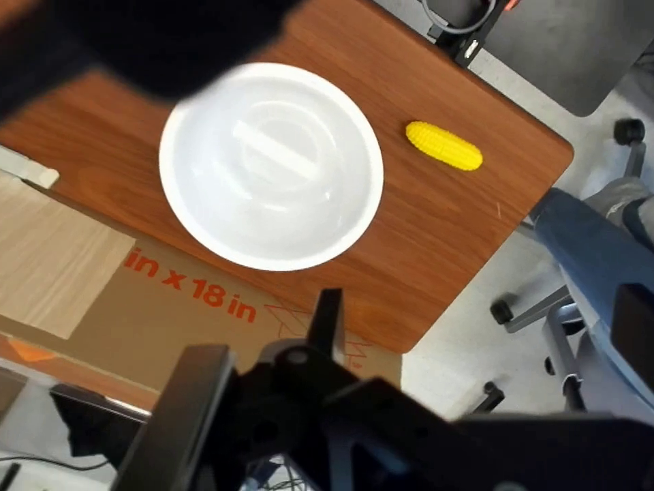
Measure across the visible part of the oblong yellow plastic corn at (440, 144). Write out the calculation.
Physical size ≈ 8.9 cm
Opposite edges: (406, 127), (480, 164)
Size in the image = √((480 − 406)² + (164 − 127)²) = 83 px
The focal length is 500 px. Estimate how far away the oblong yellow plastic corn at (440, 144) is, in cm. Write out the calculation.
Distance from the camera = focal length × physical size / size in the image = 500 × 8.9 / 83 = 53.6 cm
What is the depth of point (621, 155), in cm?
142.9
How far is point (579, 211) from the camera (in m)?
1.12
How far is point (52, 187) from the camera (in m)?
0.54
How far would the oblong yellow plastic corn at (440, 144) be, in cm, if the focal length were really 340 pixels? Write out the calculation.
Distance from the camera = focal length × physical size / size in the image = 340 × 8.9 / 83 = 36.5 cm
